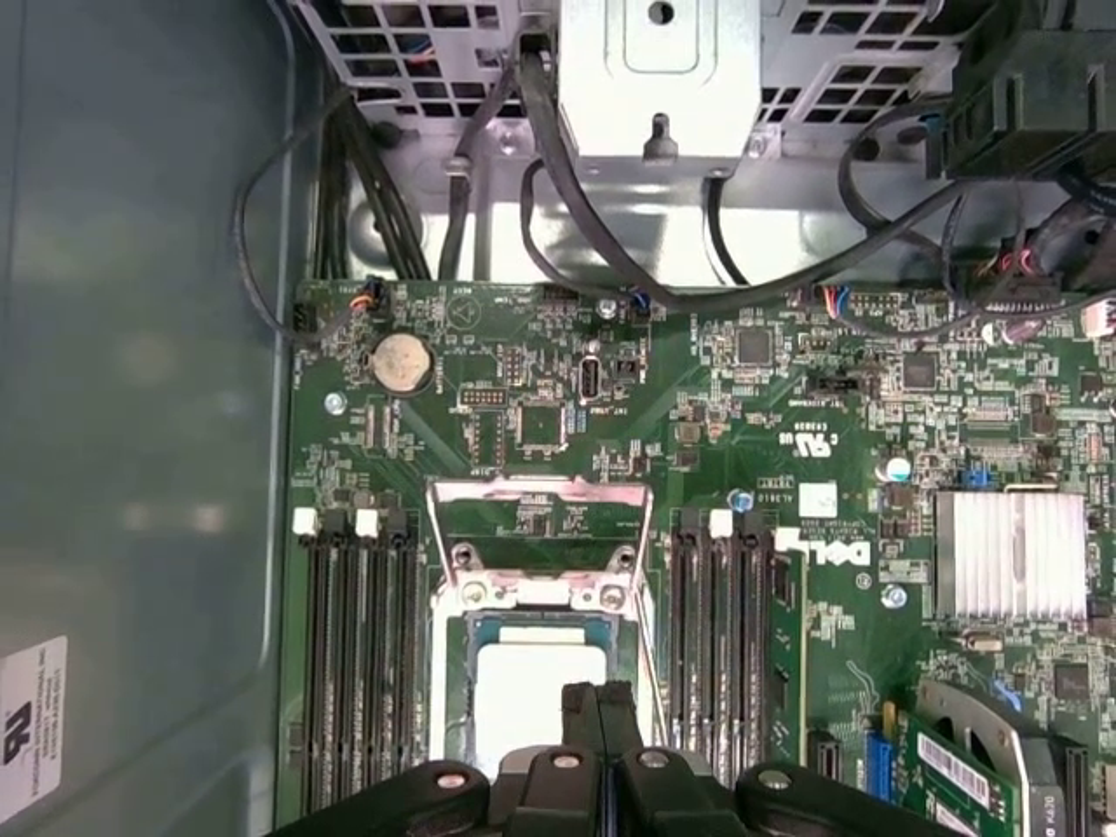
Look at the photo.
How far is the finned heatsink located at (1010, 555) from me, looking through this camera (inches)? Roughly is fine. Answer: I'd say 9 in.
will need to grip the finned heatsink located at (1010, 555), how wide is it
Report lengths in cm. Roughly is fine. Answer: roughly 5 cm
